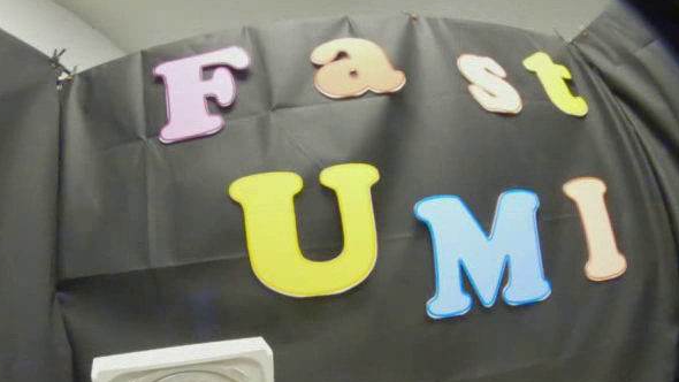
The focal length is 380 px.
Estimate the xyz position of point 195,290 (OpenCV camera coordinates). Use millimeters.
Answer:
(-342, 268, 797)

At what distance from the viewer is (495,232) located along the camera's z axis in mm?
874

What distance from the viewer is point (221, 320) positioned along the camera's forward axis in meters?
0.780

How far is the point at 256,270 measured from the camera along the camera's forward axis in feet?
2.680

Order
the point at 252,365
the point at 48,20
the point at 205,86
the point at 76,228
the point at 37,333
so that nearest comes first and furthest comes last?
the point at 252,365, the point at 37,333, the point at 76,228, the point at 205,86, the point at 48,20

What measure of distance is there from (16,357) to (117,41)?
281.1 cm

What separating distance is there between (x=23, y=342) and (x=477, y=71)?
1.510 metres

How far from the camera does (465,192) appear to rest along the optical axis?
3.008 feet

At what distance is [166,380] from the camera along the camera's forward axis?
0.376 metres

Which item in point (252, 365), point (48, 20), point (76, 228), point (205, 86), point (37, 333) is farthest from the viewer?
point (48, 20)

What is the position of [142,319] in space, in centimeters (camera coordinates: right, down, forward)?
(-48.3, 35.6, 76.1)

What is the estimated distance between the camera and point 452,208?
0.887 meters

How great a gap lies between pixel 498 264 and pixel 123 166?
1027mm

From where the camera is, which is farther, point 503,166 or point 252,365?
point 503,166

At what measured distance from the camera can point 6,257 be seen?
23.45 inches

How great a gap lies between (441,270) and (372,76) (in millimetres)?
606

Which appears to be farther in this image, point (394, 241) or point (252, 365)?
point (394, 241)

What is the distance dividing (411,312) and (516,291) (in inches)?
11.52

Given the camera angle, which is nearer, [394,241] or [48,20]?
[394,241]

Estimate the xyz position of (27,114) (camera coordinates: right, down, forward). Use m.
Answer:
(-0.866, -0.336, 0.794)

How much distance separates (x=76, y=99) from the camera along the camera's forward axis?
0.964 m

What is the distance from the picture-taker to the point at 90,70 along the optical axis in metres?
1.019

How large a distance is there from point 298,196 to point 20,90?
0.913m
